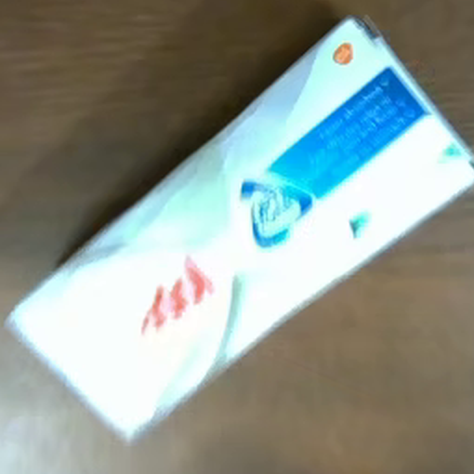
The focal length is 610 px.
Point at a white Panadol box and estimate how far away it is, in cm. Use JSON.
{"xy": [341, 160], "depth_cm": 14.0}
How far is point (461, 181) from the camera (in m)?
0.145
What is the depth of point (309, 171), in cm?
14.1
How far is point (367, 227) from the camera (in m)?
0.146
